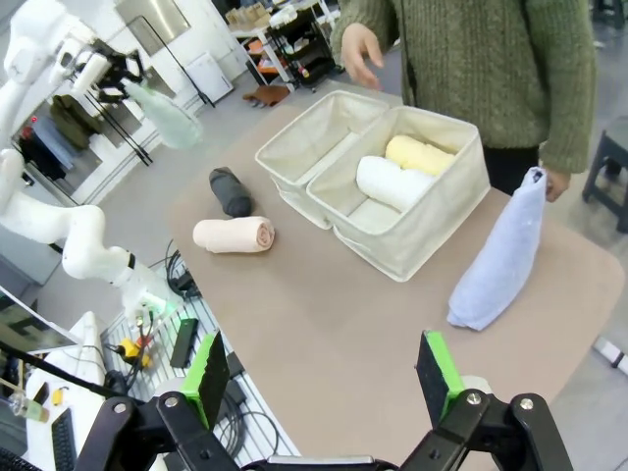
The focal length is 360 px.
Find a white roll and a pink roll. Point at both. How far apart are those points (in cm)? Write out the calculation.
White roll: pixel (383, 181), depth: about 68.0 cm
Pink roll: pixel (240, 235), depth: about 78.2 cm
Gap across the image: about 31.4 cm
Depth gap = 78.2 - 68.0 = 10.2 cm
Total distance = sqrt(gap across the image^2 + depth gap^2) = sqrt(31.4^2 + 10.2^2) = 33.0 cm
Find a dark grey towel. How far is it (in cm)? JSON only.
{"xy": [232, 193], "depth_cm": 89.0}
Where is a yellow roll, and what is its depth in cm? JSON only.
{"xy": [413, 154], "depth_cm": 68.0}
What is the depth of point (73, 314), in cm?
292.6
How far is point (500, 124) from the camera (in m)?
0.597
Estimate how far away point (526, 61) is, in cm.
48.3
